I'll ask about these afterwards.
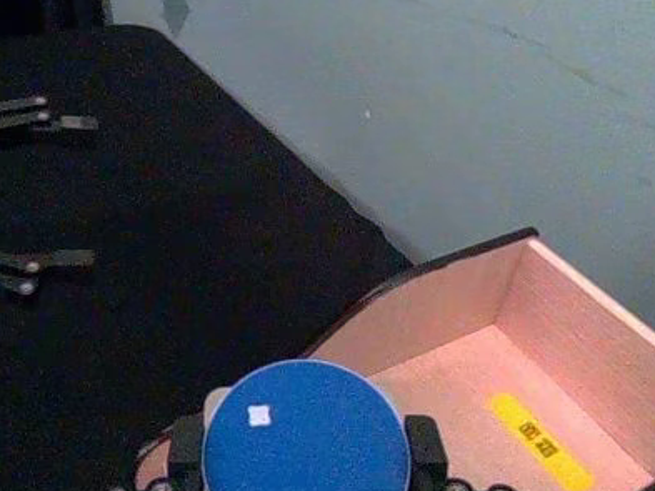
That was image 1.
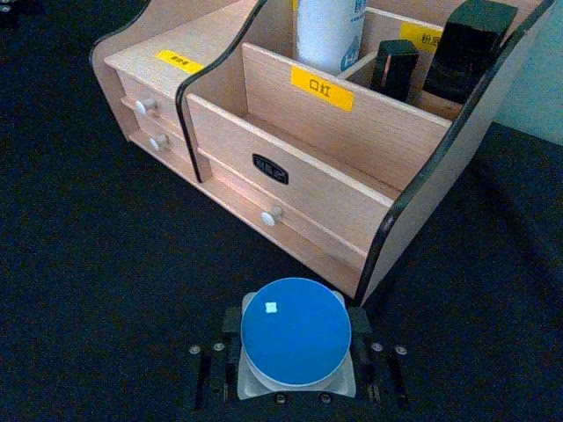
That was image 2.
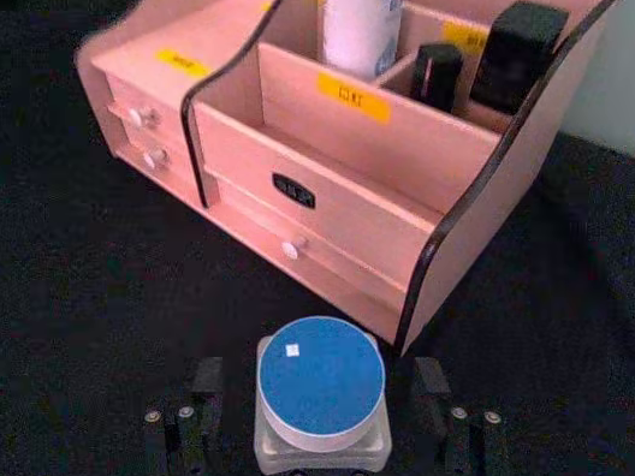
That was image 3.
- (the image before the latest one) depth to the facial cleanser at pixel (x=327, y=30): 8in.
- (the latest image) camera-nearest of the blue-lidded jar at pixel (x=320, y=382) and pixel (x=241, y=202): The blue-lidded jar at pixel (x=320, y=382).
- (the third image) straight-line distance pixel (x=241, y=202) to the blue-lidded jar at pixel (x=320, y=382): 6in.
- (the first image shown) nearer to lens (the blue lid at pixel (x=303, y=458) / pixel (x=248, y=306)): The blue lid at pixel (x=303, y=458).
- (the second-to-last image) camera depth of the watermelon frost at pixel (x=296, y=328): 6in.
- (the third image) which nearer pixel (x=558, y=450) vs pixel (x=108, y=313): Pixel (x=558, y=450).
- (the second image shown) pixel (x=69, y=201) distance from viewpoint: 12in.
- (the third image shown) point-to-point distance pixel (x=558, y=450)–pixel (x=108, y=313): 10in.
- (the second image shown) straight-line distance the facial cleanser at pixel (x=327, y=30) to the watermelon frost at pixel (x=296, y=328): 7in.
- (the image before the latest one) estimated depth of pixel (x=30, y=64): 18in.
